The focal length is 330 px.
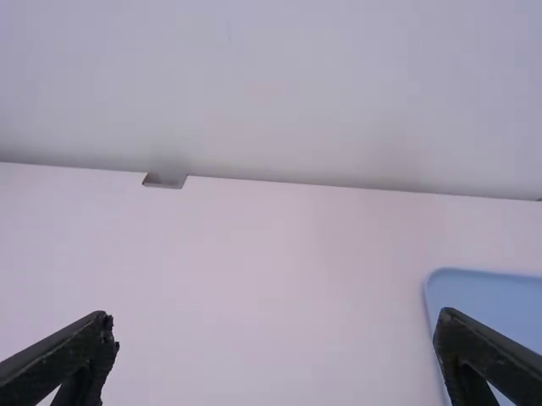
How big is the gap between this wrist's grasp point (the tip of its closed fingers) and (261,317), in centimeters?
26.7

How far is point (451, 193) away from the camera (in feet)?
1.63

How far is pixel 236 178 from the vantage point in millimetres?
535

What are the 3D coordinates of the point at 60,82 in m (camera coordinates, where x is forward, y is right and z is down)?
(0.454, -0.292, -0.172)

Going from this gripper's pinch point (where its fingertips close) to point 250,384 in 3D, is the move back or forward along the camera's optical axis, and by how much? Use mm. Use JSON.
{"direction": "forward", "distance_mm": 208}

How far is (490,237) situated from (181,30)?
0.46m

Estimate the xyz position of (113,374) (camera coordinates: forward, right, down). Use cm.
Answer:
(31.1, -15.0, 15.8)

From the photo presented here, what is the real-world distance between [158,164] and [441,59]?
420mm

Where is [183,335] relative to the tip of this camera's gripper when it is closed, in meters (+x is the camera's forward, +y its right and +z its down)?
(0.242, -0.091, 0.096)

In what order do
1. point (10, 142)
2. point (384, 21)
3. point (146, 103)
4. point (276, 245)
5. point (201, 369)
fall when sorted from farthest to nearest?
point (10, 142), point (146, 103), point (276, 245), point (384, 21), point (201, 369)

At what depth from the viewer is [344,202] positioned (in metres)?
0.47

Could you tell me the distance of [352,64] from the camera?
38.6cm

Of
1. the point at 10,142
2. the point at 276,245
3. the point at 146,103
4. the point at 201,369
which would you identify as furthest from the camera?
the point at 10,142

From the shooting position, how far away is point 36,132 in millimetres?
522

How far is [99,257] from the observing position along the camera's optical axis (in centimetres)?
40.7

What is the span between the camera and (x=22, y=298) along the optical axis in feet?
1.21

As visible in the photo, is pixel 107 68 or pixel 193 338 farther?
pixel 107 68

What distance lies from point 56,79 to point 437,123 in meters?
0.51

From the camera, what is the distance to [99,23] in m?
0.39

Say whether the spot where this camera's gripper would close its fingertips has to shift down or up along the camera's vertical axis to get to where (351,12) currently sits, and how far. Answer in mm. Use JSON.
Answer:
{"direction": "up", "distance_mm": 240}

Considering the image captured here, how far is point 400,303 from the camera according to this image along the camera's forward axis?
0.36 metres

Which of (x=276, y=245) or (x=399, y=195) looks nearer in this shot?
(x=276, y=245)

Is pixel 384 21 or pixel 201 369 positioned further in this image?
pixel 384 21

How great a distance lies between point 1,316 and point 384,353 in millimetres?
402

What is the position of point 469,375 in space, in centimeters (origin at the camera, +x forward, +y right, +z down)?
(8.1, 4.9, 4.2)

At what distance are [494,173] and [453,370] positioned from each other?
47.1 cm

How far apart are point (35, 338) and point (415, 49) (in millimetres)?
507
